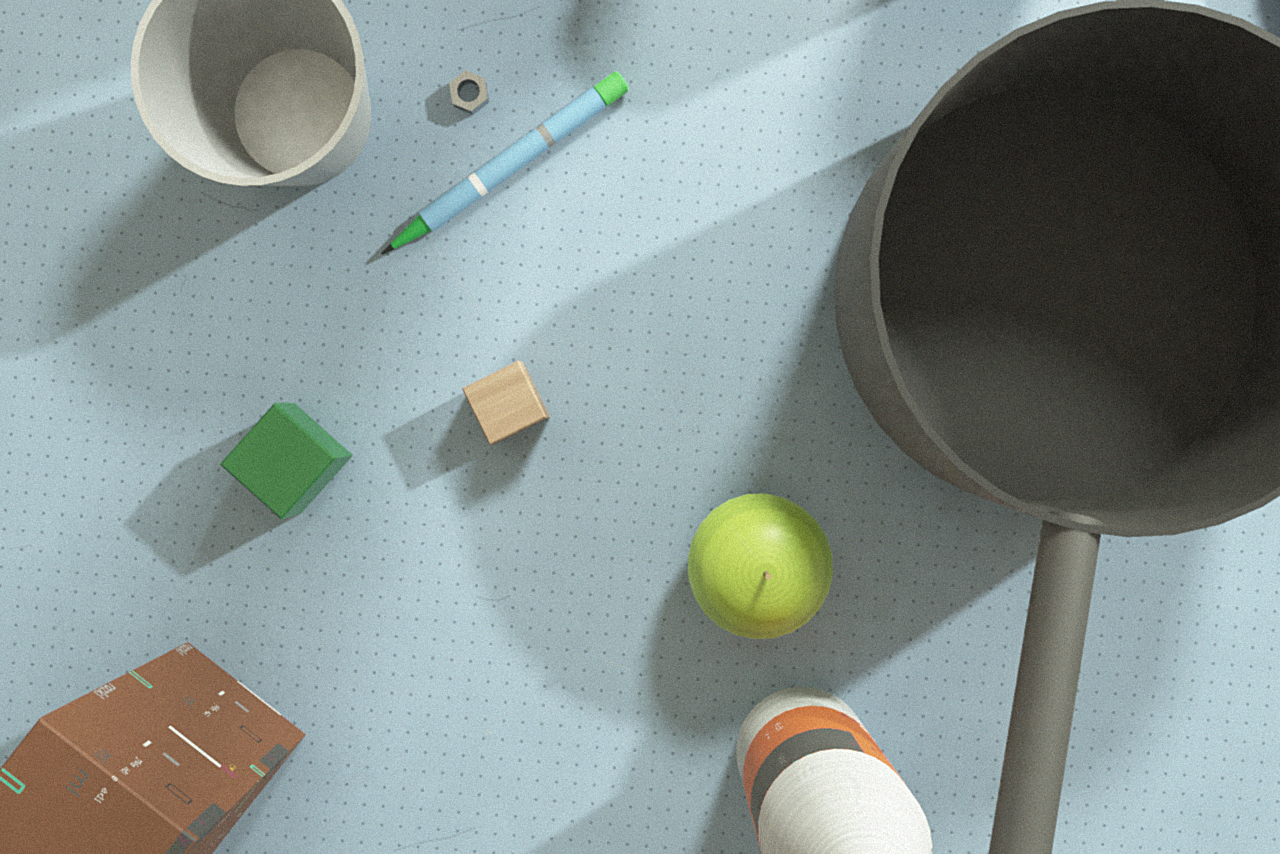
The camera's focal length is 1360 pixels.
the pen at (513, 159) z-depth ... 609 mm
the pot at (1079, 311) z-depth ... 617 mm
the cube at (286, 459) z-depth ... 586 mm
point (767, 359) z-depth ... 621 mm
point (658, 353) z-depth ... 621 mm
